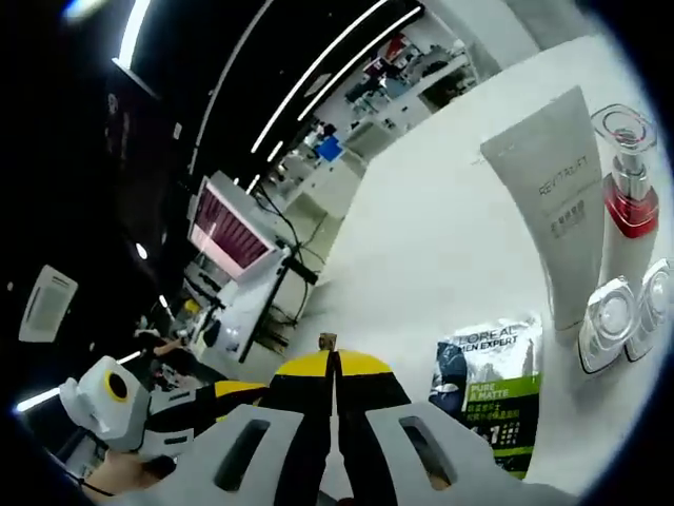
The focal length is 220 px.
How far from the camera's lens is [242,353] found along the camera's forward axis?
13.70 inches

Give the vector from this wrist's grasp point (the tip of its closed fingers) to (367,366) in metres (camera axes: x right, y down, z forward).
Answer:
(0.004, -0.006, -0.038)

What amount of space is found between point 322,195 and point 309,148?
297.2 cm

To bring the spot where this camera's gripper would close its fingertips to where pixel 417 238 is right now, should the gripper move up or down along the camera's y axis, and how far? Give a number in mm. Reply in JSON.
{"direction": "up", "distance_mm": 83}

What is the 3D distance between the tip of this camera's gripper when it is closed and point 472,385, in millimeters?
139

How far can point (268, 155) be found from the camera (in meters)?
5.074

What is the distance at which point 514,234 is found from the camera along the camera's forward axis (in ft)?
0.699

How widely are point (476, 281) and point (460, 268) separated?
37 millimetres

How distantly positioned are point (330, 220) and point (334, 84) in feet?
11.704

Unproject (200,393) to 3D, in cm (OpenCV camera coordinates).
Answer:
(-12.2, 12.9, 15.0)

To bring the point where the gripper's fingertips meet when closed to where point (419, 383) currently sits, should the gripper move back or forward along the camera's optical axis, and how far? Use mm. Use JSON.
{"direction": "forward", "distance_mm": 76}

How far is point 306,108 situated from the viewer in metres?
4.685

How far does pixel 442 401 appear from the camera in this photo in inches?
6.49

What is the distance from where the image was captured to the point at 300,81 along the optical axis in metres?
3.799

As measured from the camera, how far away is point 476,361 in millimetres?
166

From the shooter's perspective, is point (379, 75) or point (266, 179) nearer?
point (379, 75)

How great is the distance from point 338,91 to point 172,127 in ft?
18.078

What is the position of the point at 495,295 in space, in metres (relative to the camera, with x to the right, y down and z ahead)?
(0.179, 0.045, 0.196)

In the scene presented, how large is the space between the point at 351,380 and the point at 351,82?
18.865ft

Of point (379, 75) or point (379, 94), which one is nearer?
point (379, 75)

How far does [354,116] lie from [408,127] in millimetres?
3422

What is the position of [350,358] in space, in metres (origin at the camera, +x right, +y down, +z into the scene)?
(0.008, 0.049, 0.098)

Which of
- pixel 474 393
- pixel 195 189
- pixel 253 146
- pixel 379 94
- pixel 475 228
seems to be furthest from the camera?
pixel 253 146

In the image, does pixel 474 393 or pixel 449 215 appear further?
pixel 449 215

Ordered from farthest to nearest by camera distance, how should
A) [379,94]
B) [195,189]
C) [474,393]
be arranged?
1. [379,94]
2. [195,189]
3. [474,393]

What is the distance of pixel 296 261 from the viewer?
0.681 m

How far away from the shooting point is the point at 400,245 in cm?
41.2
